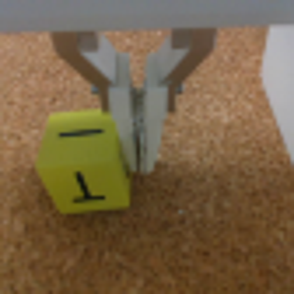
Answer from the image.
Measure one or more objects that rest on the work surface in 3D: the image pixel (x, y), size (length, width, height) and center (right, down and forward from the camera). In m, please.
- yellow cube: [82, 166], [0.036, 0.036, 0.041], [-0.027, 0.007, 0.171] m

